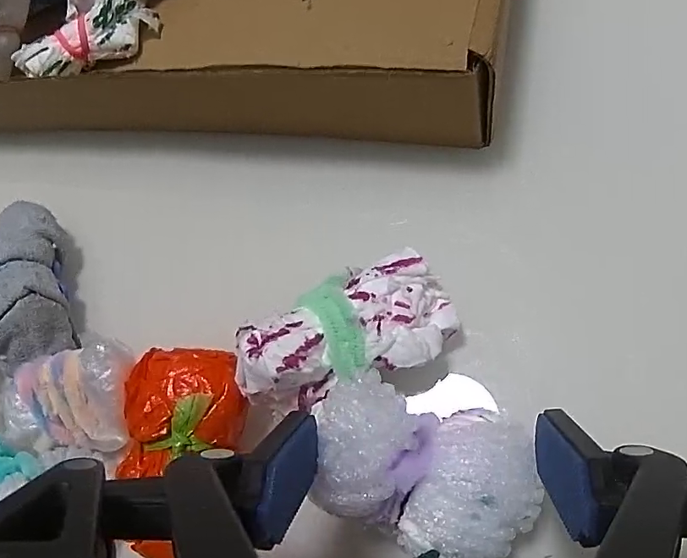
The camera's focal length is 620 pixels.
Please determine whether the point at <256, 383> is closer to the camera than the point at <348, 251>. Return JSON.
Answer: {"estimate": true}
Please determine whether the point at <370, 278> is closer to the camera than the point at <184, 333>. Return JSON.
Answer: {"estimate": true}
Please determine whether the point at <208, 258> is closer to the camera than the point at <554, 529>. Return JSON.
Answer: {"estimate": false}
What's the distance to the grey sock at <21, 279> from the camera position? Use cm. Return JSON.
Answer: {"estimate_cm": 19.2}
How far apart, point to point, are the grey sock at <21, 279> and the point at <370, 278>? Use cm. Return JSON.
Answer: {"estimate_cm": 11.3}
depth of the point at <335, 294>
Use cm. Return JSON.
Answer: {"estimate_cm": 17.4}
